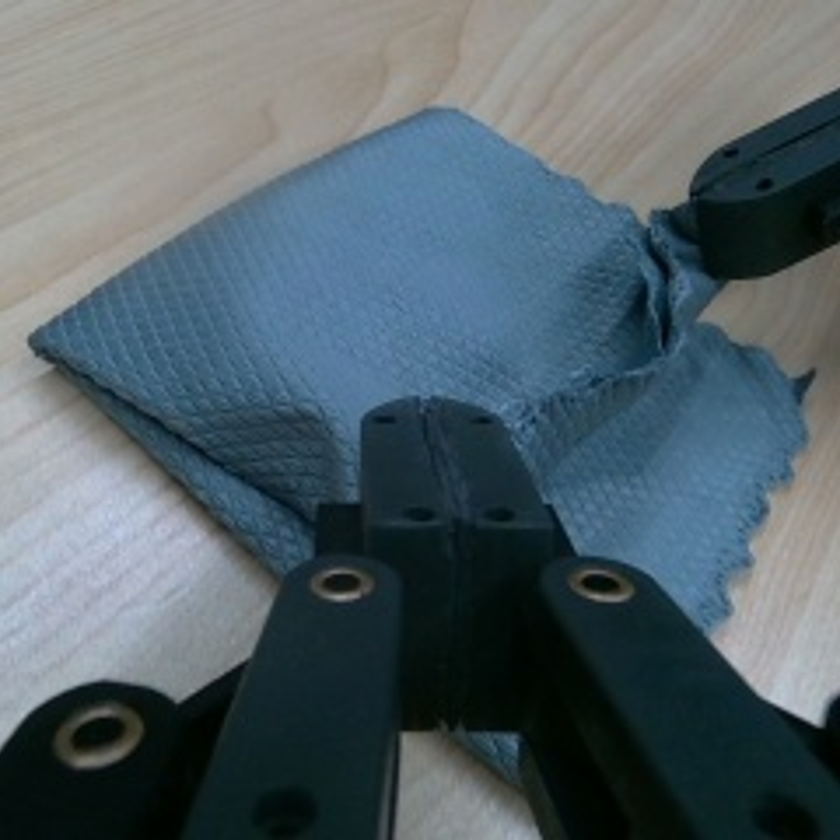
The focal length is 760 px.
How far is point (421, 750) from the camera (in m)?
0.118
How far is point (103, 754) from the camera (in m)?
0.056
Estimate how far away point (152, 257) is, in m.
0.133
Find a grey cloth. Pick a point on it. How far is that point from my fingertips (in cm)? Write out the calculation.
Where the fingertips would meet: pixel (415, 471), depth ≈ 11.4 cm
Grey cloth: pixel (425, 271), depth ≈ 14.2 cm
Ahead = object depth − fingertip depth = 14.2 − 11.4 = 2.8 cm
Right of the fingertips ≈ 0.4 cm
Down from the fingertips ≈ -3.5 cm
Straight-line distance = √(ahead² + right² + down²) = √(2.8² + 0.4² + (-3.5)²) = 4.5 cm
